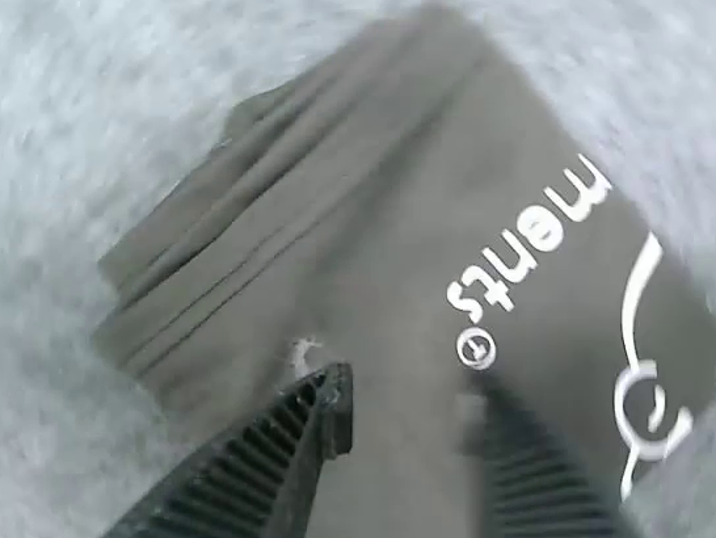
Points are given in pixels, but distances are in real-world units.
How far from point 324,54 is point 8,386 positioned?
15.7 centimetres

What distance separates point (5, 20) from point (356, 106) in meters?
0.134

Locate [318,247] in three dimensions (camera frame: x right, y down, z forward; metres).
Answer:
(-0.012, -0.007, 0.180)

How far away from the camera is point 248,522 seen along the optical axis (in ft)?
0.287

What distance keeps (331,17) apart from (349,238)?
0.084 m

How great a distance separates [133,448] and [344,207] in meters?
0.108

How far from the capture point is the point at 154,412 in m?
0.199

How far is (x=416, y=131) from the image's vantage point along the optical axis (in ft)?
0.597

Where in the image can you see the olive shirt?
(420,257)

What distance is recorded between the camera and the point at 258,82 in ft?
0.691

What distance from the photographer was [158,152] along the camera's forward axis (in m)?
0.210

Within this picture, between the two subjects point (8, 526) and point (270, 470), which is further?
point (8, 526)

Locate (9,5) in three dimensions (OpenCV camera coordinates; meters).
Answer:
(-0.124, -0.093, 0.216)

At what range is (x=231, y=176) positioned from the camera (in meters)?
0.186

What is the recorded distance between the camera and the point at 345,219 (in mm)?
180

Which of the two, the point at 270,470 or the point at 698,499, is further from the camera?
the point at 698,499

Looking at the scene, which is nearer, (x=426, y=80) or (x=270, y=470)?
(x=270, y=470)

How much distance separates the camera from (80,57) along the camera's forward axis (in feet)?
0.702
